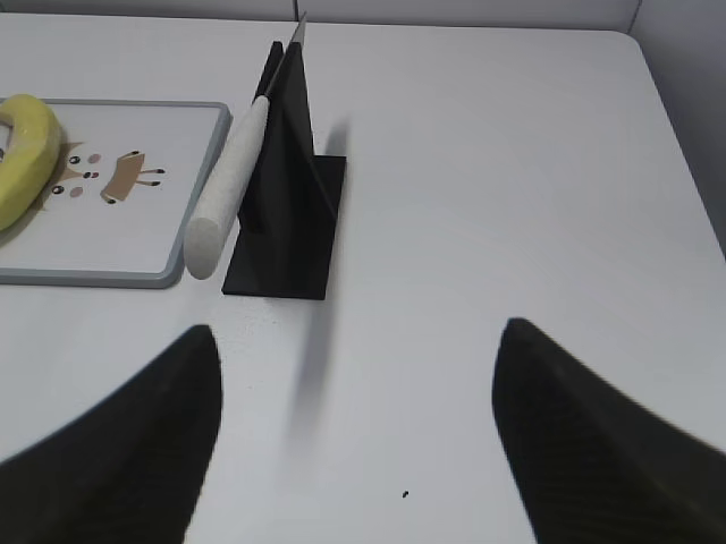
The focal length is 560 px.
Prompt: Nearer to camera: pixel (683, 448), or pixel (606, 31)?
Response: pixel (683, 448)

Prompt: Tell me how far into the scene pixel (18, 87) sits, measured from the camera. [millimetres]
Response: 592 mm

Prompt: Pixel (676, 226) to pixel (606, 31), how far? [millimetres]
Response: 297 mm

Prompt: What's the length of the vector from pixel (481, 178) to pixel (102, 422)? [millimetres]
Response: 450 mm

